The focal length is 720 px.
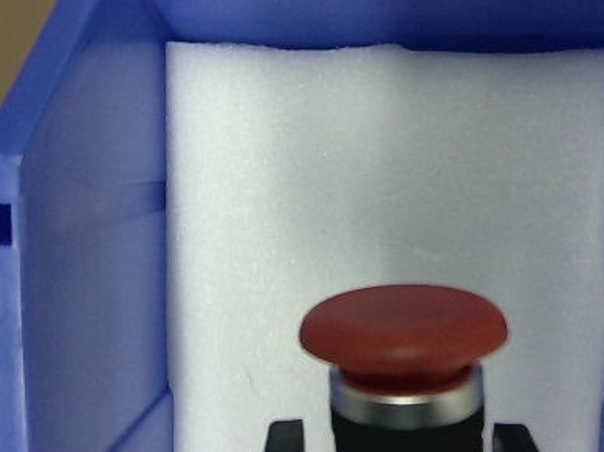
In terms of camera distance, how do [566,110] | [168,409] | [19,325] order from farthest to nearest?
[168,409]
[566,110]
[19,325]

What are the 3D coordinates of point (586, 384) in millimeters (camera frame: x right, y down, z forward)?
(110, 61, 272)

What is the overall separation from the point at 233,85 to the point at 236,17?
2.6cm

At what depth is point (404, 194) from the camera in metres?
0.270

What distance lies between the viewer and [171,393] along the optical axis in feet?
0.939

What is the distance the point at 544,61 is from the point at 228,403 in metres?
0.178

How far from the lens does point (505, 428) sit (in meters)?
0.151

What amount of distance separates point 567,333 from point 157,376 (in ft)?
0.513

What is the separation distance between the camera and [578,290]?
0.268m

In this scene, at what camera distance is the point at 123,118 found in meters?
0.236

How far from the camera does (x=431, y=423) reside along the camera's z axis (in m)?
0.125

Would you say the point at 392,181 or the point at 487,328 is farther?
the point at 392,181

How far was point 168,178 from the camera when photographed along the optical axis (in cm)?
27.8

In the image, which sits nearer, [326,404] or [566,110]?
[566,110]

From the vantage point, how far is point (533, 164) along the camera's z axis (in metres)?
0.263

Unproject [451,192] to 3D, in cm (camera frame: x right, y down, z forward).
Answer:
(5.6, -1.3, 26.8)

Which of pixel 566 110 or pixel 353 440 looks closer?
pixel 353 440

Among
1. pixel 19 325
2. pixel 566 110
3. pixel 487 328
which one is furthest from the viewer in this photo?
pixel 566 110

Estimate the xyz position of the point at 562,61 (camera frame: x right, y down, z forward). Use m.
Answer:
(0.096, -0.061, 0.258)

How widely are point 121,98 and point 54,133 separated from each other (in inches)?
1.84

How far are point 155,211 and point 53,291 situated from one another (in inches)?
3.12

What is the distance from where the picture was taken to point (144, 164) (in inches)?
10.12

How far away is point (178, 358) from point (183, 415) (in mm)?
23
